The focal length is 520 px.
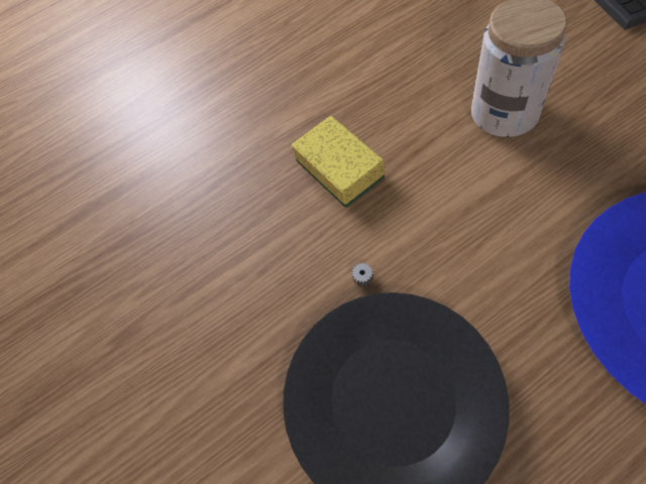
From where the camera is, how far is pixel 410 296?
0.50m

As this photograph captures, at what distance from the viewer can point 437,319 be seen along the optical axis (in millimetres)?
491

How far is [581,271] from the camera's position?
1.617 feet

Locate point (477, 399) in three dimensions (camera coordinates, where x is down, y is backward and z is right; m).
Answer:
(0.138, -0.457, 0.135)

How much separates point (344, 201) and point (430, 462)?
27.1 centimetres

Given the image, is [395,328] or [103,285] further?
[103,285]

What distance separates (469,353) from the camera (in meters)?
0.47

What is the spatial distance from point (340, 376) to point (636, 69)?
1.639ft

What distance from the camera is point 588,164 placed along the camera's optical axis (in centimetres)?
56.5

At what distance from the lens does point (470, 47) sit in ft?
2.19

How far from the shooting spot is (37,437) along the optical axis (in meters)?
0.50

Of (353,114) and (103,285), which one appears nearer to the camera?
(103,285)

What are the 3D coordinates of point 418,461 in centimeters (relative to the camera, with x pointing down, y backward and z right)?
(18.7, -44.7, 8.1)

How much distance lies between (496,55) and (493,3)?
0.806 ft

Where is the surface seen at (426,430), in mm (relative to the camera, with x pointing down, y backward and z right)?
(165, -457, 90)

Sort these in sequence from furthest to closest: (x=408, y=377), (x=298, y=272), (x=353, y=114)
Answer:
(x=353, y=114)
(x=298, y=272)
(x=408, y=377)

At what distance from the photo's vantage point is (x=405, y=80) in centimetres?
65.6

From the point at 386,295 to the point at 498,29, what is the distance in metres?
0.27

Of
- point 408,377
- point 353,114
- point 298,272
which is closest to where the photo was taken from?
point 408,377

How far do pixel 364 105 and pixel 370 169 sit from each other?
0.12 meters

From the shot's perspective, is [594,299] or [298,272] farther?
[298,272]

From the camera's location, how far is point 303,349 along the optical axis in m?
0.49

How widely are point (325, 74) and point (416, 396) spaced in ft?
1.38
